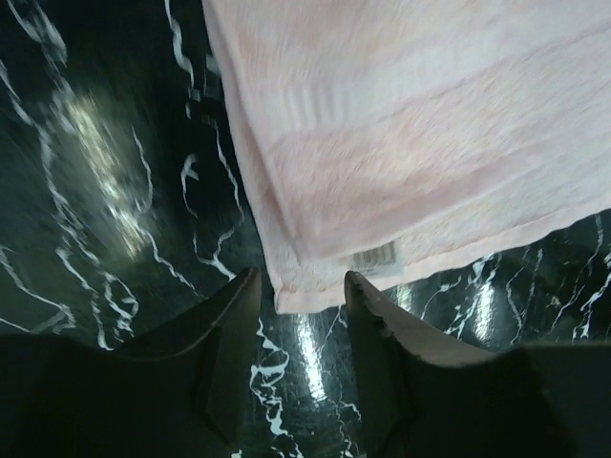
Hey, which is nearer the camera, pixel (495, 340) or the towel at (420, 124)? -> the towel at (420, 124)
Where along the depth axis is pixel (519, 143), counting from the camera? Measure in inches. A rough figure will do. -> about 8 in
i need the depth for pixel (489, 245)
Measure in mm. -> about 240 mm
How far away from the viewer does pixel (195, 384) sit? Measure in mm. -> about 70 mm
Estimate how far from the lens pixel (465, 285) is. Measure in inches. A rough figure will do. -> about 10 in
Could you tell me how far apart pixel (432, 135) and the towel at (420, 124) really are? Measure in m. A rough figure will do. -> about 0.01 m
